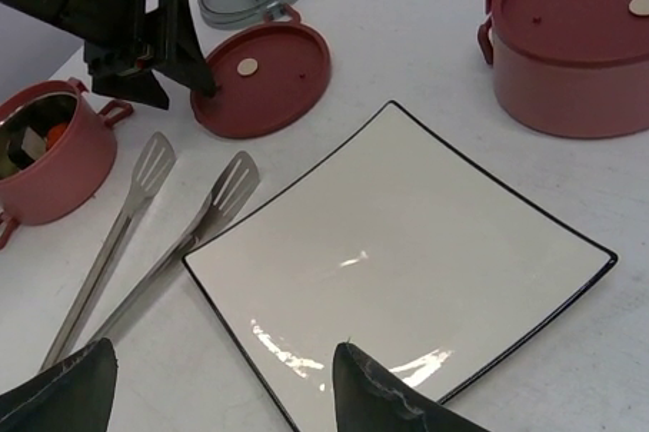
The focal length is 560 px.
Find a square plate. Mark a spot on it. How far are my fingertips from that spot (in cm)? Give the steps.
Where the fingertips would meet: pixel (222, 357), depth ≈ 14.9 cm
Square plate: pixel (396, 251), depth ≈ 39.2 cm
Ahead = object depth − fingertip depth = 39.2 − 14.9 = 24.3 cm
Right of the fingertips ≈ 11.2 cm
Down from the fingertips ≈ -4.7 cm
Distance = √(ahead² + right² + down²) = √(24.3² + 11.2² + (-4.7)²) = 27.2 cm
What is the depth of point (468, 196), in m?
0.39
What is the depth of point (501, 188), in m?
0.38
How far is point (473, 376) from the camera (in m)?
0.33
